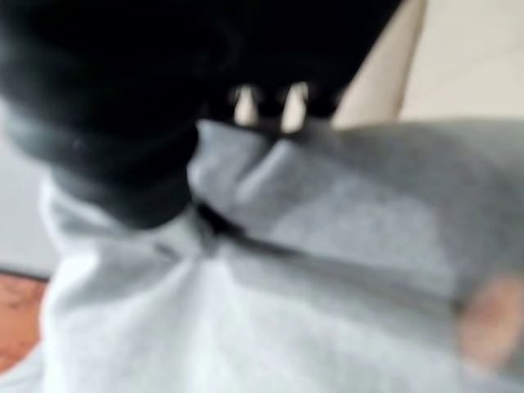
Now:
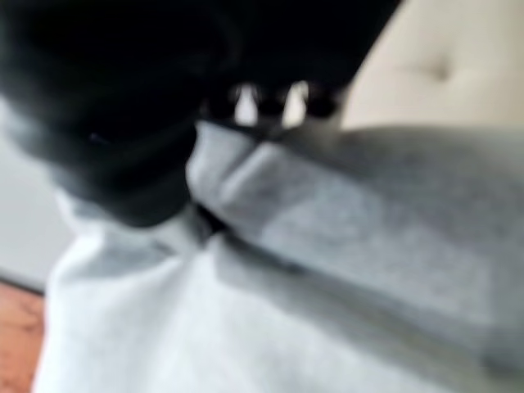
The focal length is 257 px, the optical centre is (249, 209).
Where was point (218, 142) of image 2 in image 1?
[228, 142]
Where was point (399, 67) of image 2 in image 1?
hidden
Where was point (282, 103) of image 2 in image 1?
on the gripper
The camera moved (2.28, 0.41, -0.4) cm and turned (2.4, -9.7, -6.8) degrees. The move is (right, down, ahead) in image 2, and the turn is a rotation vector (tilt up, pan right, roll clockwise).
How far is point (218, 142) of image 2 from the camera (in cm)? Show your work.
Same point in image 1: (228, 142)
Lens distortion: small
Without the rotation = (228, 142) rotated by (-2.4, 9.7, 6.8) degrees = (279, 154)
Shift in x = 279 - 218 = 61 px
Pixels from centre = 279 - 249 = 30 px
Depth = (focal length * move right - pixels from centre * move ahead) / shift = (257 * 2.28 - 30 * (-0.4)) / 61 = (585.96 - (-12)) / 61 = 597.96 / 61 = 9.8 cm
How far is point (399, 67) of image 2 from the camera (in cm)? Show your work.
Same point in image 1: hidden, so can't triangulate
Estimated depth ≈ 47.2 cm
